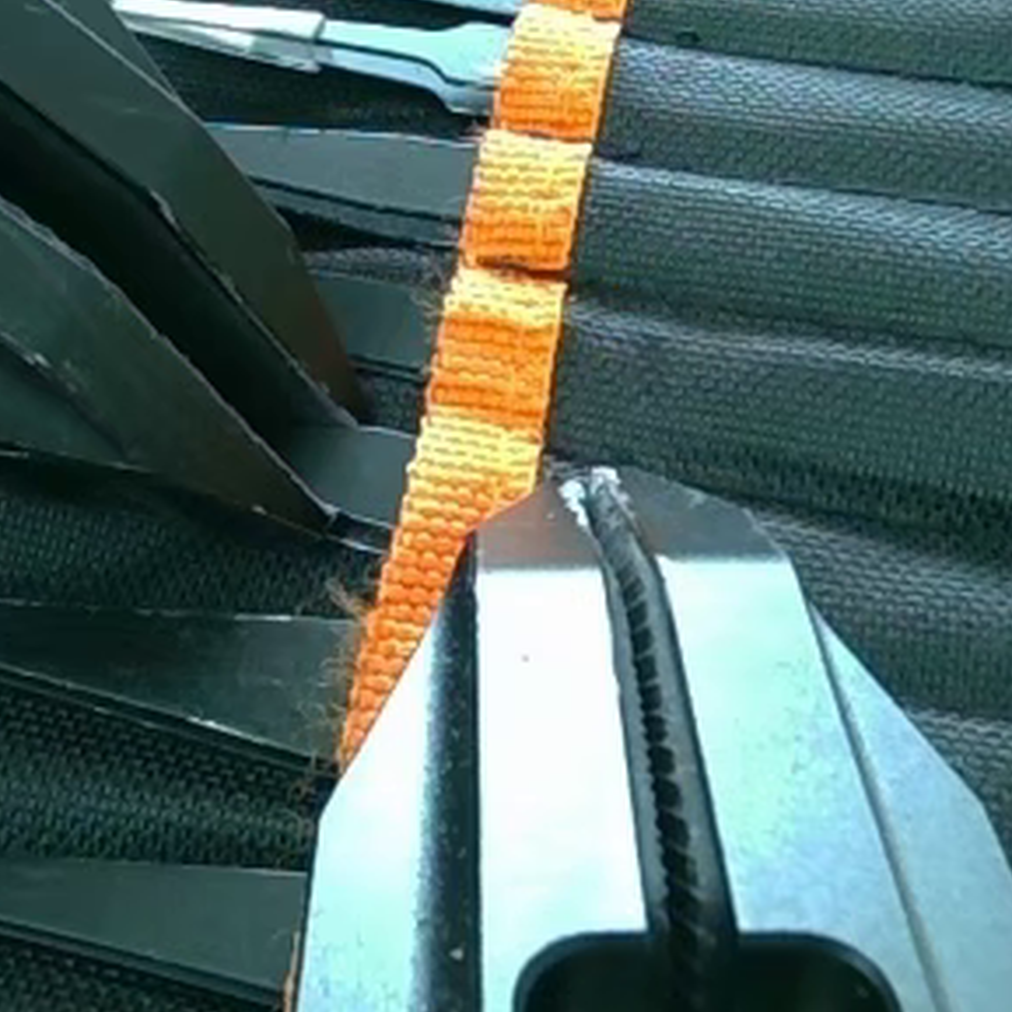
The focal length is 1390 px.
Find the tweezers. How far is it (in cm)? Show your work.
Location: (453, 61)
Edges: (180, 43), (501, 71)
Apparent size = sqrt((501 - 180)^2 + (71 - 43)^2) = 322 px
Actual size ≈ 3.2 cm
Depth = focal length * actual size / apparent size = 1390 * 3.2 / 322 = 13.8 cm
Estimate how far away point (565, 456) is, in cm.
11.5
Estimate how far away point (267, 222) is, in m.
0.103
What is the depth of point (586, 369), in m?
0.118
